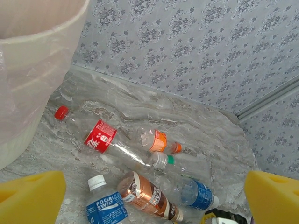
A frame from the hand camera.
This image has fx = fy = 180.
horizontal and vertical fingertip correction for the copper-label bottle @ x=147, y=196: left 1 cm, then down 23 cm
L/R of the Pocari Sweat bottle @ x=106, y=207 w.r.t. gripper: left
claw tip to the red-label bottle @ x=100, y=136 distance: 30 cm
the Pocari Sweat bottle @ x=106, y=207 ahead of fingertips along the tool axis: 14 cm
in-hand camera vertical offset from the tool axis to the Pocari Sweat bottle @ x=106, y=207: down 21 cm
the copper-label bottle @ x=147, y=196 z distance from camera: 36 cm
